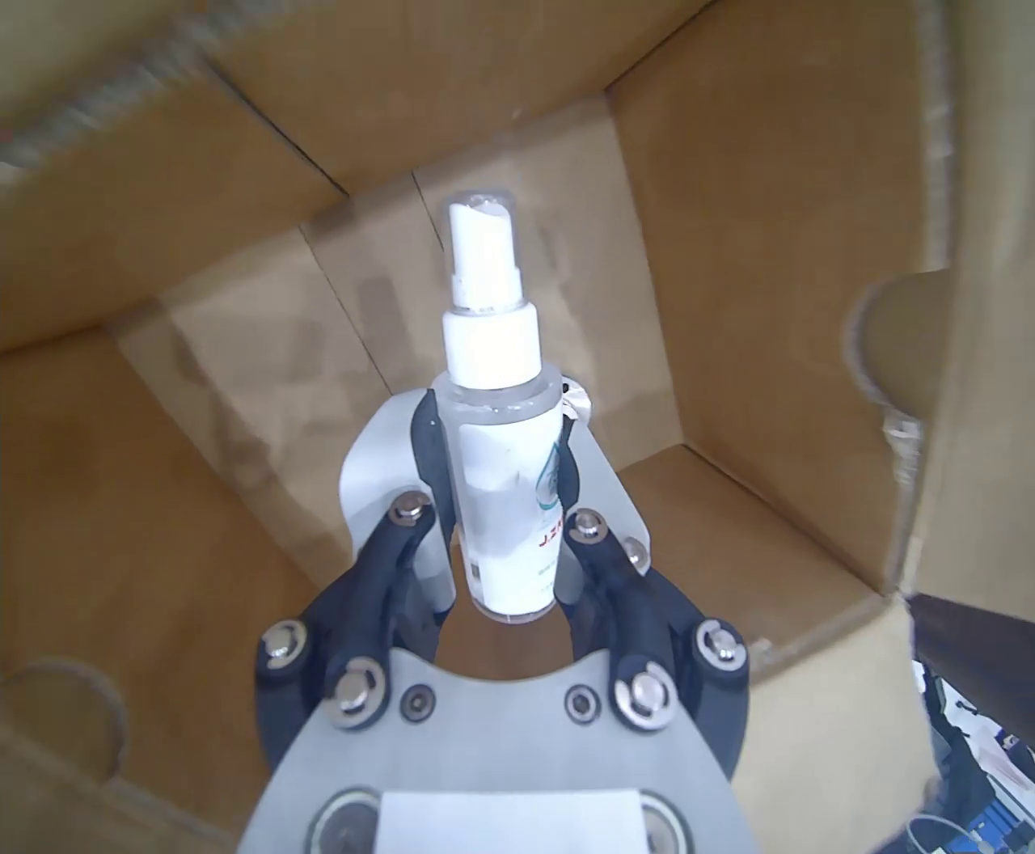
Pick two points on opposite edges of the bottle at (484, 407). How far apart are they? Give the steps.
True span ≈ 3.5 cm
Edge pixels: (438, 407), (560, 407)
Span in the image = 560 − 438 = 122 px
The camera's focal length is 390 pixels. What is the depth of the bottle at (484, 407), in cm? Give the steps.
Distance = focal length × true span ÷ span in the image = 390 × 3.5 ÷ 122 = 11.2 cm
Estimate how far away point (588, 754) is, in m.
0.051
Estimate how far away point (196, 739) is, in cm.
14.7
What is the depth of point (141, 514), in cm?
17.3
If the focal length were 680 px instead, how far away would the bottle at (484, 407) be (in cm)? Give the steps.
Distance = focal length × true span ÷ span in the image = 680 × 3.5 ÷ 122 = 19.5 cm
